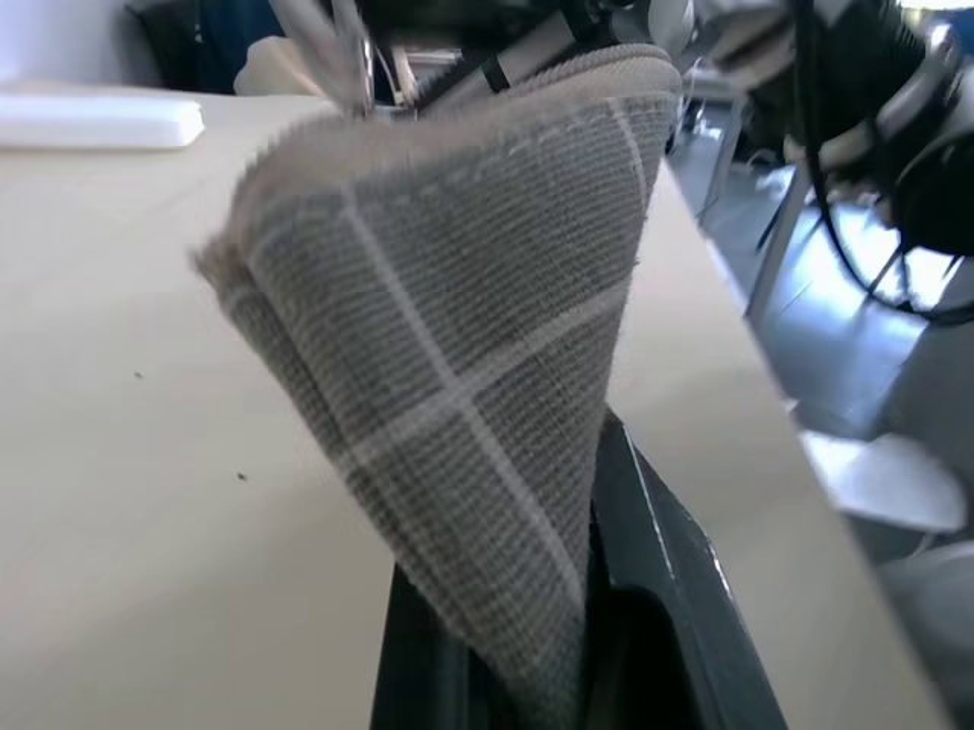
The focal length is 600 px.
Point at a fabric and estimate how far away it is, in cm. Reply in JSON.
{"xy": [423, 274], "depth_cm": 5.2}
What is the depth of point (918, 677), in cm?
16.4
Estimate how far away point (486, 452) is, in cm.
5.4
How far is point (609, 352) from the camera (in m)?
0.07
